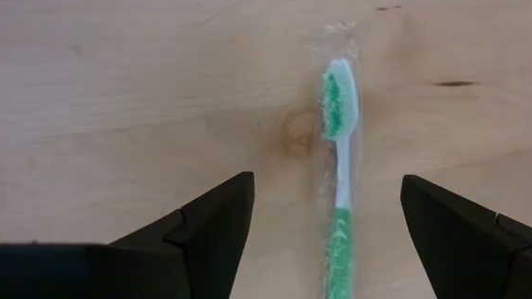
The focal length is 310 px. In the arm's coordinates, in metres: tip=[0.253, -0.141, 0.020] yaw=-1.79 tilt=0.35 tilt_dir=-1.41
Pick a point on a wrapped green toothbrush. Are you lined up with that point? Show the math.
Wrapped green toothbrush: at (338, 191)
Where the gripper would land: (300, 161)
Gap right in the image ≈ 0.019 m
Gap up in the image ≈ -0.015 m
Image right, in the arm's axes = (cos(yaw), sin(yaw)) = (cos(-1.79), sin(-1.79)) = (-0.217, -0.976)
Image up, in the arm's axes = (-sin(yaw), cos(yaw)) = (0.976, -0.217)
Move = gap right · image right + gap up · image up = 0.019 · (-0.217, -0.976) + (-0.015) · (0.976, -0.217) = (-0.019, -0.015) m
Target = tip + move = (0.253, -0.141) + (-0.019, -0.015) = (0.234, -0.156) m
Distance to move = √((-0.019)² + (-0.015)²) = 0.024 m
Lined up (within 0.02 m)? 0.024 ≥ 0.02, so no
